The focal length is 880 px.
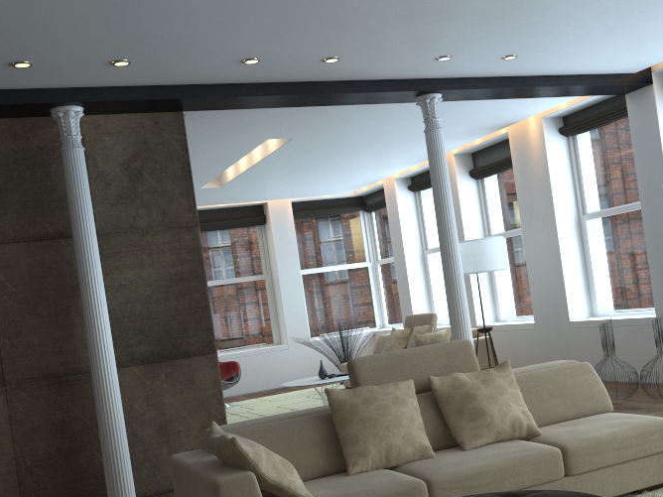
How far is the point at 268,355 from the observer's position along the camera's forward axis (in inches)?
555

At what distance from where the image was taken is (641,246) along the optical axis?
9.08m

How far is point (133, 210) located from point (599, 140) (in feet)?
17.5

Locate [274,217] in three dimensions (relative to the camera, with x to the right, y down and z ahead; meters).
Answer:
(-0.92, -0.49, 14.38)

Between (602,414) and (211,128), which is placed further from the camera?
(211,128)

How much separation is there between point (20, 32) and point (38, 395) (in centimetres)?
264

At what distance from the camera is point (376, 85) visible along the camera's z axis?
7.18m

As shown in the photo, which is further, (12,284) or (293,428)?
(12,284)

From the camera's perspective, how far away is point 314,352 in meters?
14.4

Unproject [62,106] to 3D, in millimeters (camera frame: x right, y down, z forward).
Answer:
(-1885, -990, 6373)

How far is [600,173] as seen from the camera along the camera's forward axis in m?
9.63

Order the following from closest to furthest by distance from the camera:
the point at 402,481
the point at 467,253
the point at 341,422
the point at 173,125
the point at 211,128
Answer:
the point at 402,481, the point at 341,422, the point at 173,125, the point at 211,128, the point at 467,253

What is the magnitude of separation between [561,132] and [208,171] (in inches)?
162

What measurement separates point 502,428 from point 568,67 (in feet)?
13.4

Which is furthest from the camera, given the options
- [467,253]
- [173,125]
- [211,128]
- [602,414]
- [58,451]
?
[467,253]

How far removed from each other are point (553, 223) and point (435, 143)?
9.79ft

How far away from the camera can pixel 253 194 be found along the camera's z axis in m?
13.2

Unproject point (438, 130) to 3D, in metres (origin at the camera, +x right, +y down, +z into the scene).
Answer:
(0.91, -1.00, 7.51)

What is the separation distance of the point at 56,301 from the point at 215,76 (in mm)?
2001

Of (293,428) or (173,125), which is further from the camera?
(173,125)

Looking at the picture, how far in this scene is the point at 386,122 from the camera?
9018 mm

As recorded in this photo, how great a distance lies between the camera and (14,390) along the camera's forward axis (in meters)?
6.35

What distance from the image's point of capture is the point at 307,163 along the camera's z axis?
431 inches
